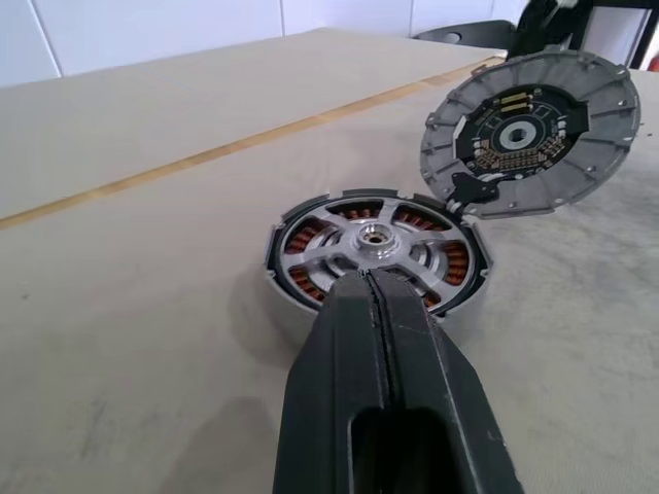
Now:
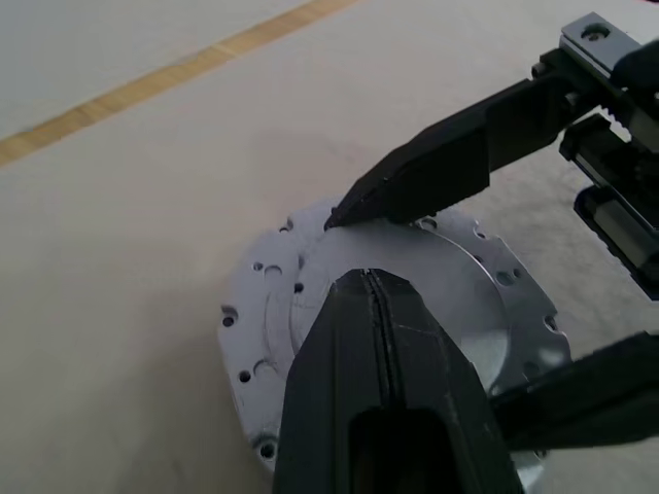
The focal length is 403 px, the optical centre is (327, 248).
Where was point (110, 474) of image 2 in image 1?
[212, 313]
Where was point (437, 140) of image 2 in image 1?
moved
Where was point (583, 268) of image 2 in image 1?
[593, 246]
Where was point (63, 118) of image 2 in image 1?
[215, 146]
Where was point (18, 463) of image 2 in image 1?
[162, 300]
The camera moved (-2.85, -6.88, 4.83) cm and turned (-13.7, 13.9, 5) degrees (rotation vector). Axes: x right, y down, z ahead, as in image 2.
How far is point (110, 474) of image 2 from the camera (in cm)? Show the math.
Match in image 1: (212, 313)
Lens distortion: too large to triangulate
Depth by eye ≈ 10.9 cm
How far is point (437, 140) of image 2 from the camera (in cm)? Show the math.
Match in image 1: it moved, so can't triangulate
Depth by eye ≈ 11.0 cm
